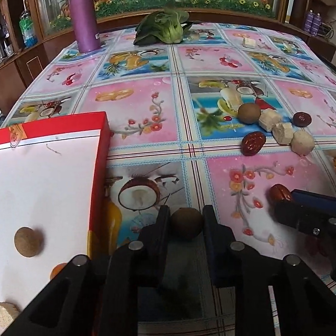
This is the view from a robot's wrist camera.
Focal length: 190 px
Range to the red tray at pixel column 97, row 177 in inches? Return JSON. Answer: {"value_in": 5.0}
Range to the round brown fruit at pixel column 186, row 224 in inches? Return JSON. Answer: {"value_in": 4.3}
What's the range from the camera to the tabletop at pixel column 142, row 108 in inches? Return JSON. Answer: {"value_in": 8.1}
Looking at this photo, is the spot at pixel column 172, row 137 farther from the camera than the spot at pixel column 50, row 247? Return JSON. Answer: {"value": true}
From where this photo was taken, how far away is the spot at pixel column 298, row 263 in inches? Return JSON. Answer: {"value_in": 2.2}
